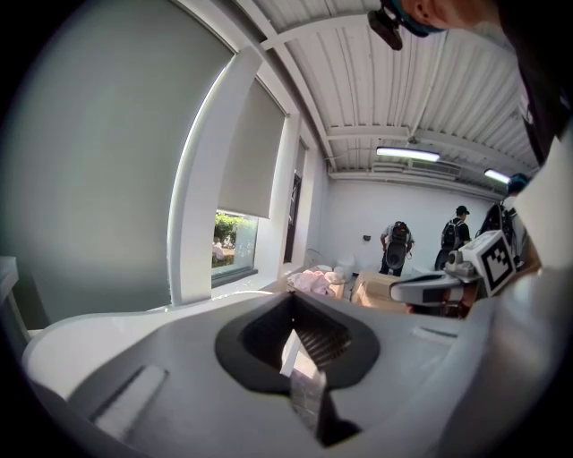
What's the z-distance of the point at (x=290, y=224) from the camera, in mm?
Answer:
Close to 2271 millimeters.
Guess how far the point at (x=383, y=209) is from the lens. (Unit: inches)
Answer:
The camera is 113.6 inches from the point at (x=383, y=209).
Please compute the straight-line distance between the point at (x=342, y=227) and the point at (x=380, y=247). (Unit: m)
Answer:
About 1.068 meters, straight-line.
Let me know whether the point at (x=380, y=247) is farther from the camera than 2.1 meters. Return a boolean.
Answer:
true
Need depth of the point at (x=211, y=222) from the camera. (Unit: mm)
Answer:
Somewhere near 721 millimeters.
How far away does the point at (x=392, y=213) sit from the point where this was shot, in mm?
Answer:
Somewhere near 2784 millimeters.
